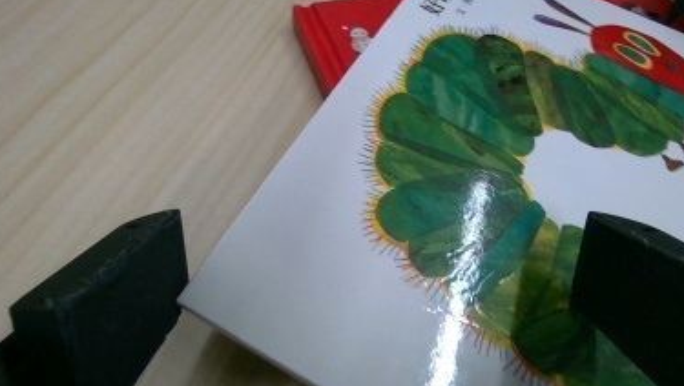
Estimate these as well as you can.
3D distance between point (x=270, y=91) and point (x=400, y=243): 0.087 meters
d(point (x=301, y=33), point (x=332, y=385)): 0.126 meters
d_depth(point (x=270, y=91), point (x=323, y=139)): 0.047 meters
